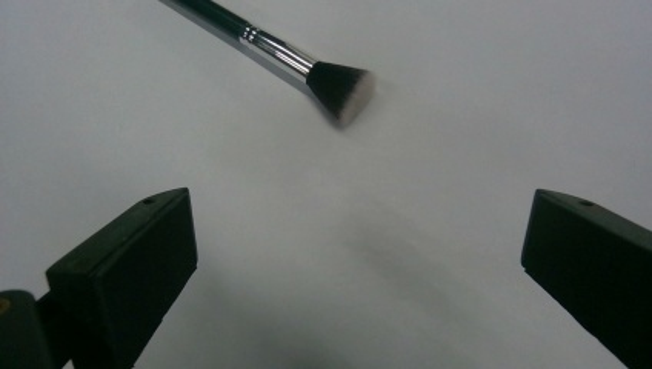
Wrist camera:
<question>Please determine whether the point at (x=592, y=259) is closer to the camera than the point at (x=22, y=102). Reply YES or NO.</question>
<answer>YES.</answer>
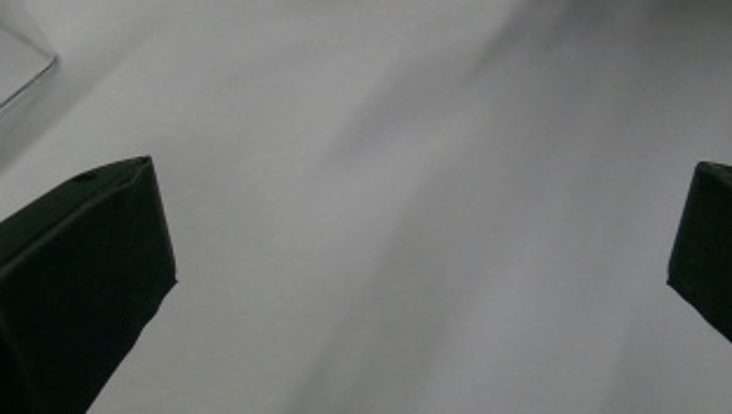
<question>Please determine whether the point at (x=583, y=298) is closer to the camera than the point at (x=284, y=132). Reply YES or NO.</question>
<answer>YES.</answer>
